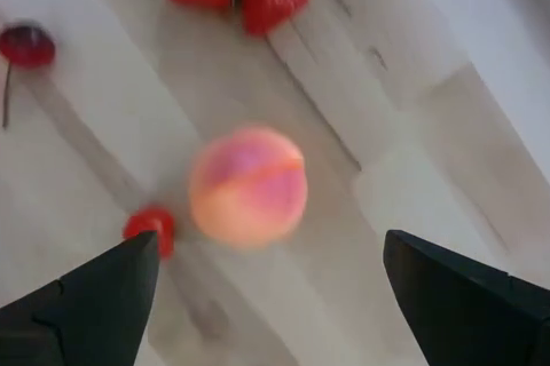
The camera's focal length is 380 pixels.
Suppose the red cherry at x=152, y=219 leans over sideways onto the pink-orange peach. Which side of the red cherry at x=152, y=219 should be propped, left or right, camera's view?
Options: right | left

right

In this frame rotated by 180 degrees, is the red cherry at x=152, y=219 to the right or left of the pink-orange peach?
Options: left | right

right

